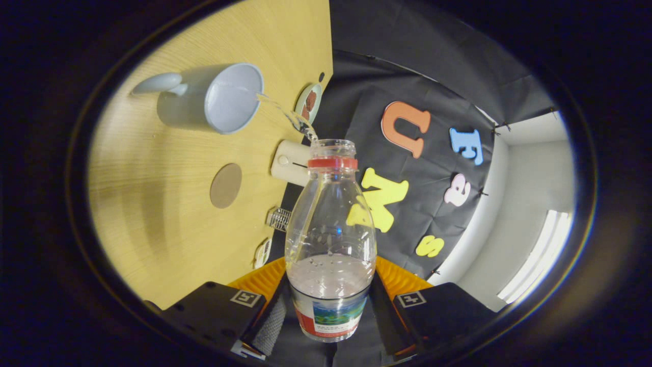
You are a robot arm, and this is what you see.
Operator: What's nearer the camera in this picture, the small metal rack near [278, 219] or the round brown coaster near [225, 186]?
Robot: The round brown coaster sits closer.
Operator: From the camera's point of view, is the spot at [347, 256] more than 5.6 centimeters away? (Y/N)
Robot: Y.
Operator: At what distance from the camera does the cream box near [289, 161] appear?
Robot: Estimated at 45.5 centimeters.
Operator: How far away does the spot at [414, 157] sit from the point where this was shot?
Robot: Close to 83.0 centimeters.
Operator: Distance of the small metal rack near [278, 219] relative to the cream box near [289, 161]?
Robot: Just about 27.9 centimeters.
Operator: Range to the spot at [268, 191]?
Robot: Somewhere near 55.1 centimeters.
